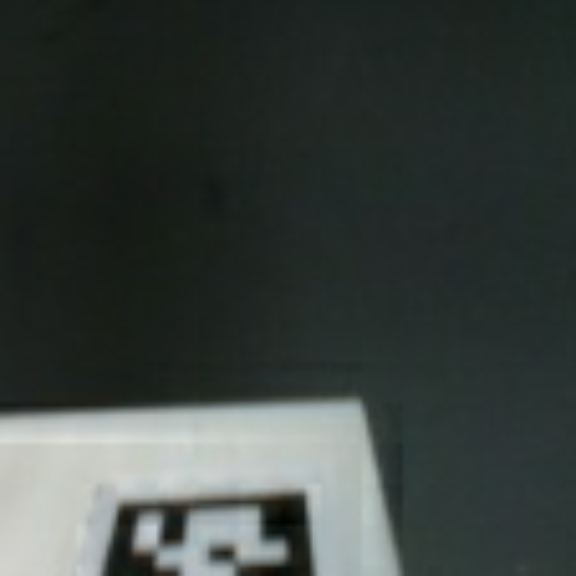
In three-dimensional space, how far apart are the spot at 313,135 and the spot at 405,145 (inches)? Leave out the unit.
0.8
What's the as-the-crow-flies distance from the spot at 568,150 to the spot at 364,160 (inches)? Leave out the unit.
1.7
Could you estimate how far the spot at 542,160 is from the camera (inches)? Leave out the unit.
6.8
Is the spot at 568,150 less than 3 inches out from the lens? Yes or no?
No
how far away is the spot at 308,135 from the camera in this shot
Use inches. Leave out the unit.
6.6
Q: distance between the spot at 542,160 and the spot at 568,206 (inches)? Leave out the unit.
0.3
